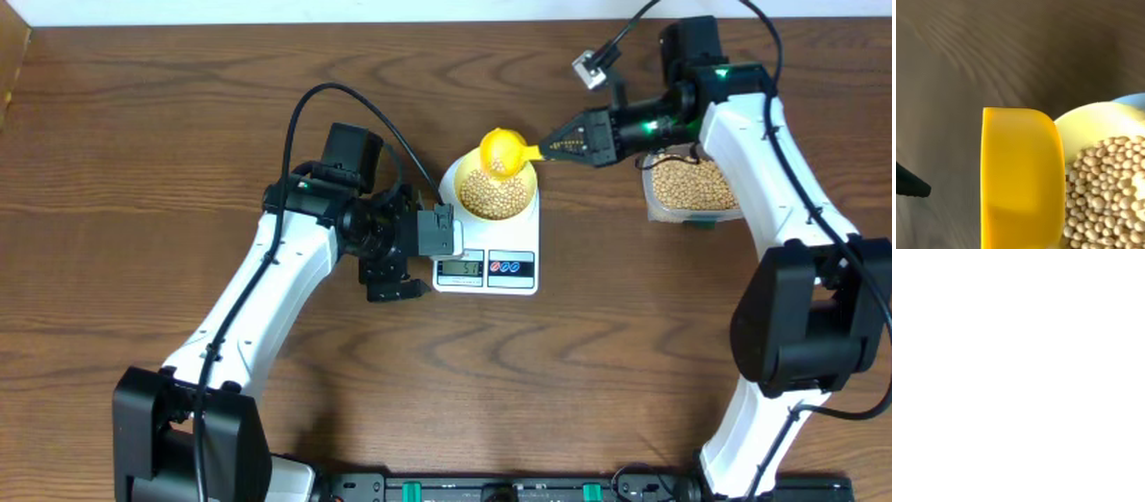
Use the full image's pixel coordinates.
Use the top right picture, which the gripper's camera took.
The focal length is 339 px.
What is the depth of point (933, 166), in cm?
50.8
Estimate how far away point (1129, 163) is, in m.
0.212
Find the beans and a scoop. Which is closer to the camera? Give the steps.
Beans: pixel (1127, 208), depth ≈ 21.1 cm
Scoop: pixel (1018, 188), depth ≈ 12.0 cm
Comparison: 12.0 < 21.1
Answer: scoop
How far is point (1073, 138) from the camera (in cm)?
22.7
